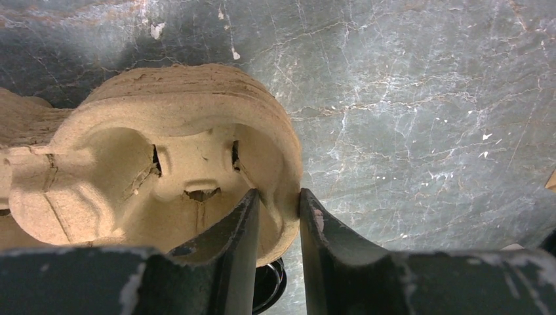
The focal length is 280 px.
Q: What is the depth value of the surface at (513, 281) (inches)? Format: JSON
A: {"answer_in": 1.2}
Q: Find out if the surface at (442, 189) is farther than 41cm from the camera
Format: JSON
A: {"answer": false}
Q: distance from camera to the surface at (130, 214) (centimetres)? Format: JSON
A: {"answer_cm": 14.4}
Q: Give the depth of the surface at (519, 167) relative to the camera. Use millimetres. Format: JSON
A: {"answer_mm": 336}
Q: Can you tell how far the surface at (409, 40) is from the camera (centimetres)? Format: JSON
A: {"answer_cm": 21.1}
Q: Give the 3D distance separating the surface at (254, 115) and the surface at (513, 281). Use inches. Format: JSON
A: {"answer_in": 3.7}
